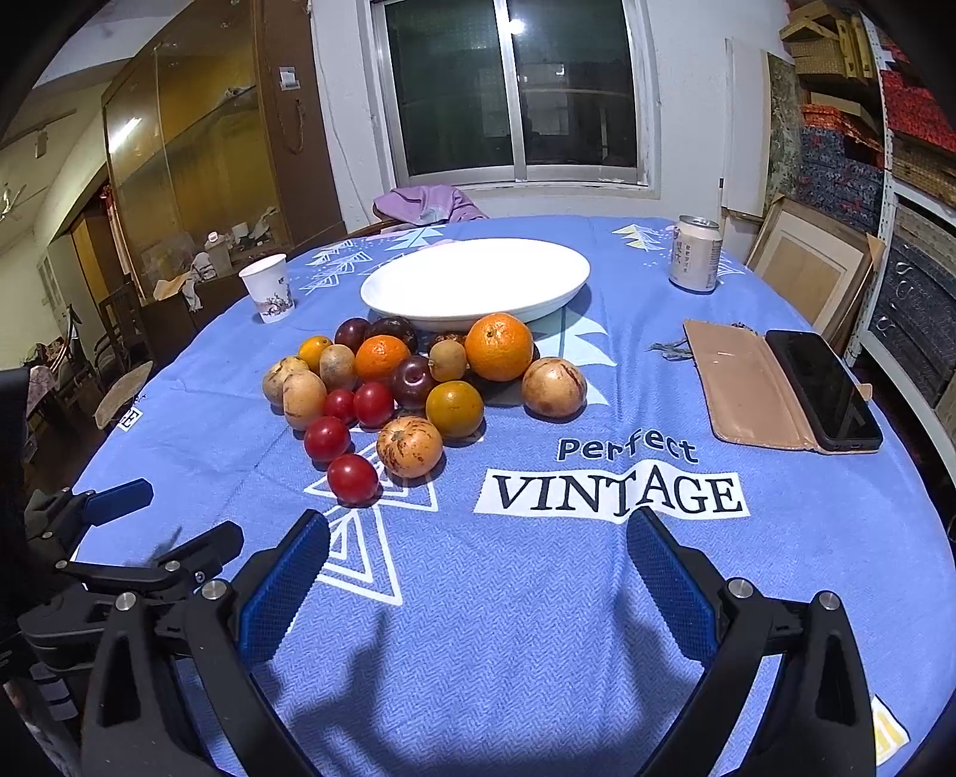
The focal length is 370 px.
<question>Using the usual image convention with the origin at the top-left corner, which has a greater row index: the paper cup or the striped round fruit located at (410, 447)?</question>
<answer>the striped round fruit</answer>
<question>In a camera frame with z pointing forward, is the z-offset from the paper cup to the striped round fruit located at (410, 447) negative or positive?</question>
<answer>negative</answer>
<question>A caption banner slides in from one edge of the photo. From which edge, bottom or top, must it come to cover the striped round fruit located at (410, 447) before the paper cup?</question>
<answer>bottom</answer>
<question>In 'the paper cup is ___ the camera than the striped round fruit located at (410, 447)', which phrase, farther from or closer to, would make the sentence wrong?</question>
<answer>closer to</answer>
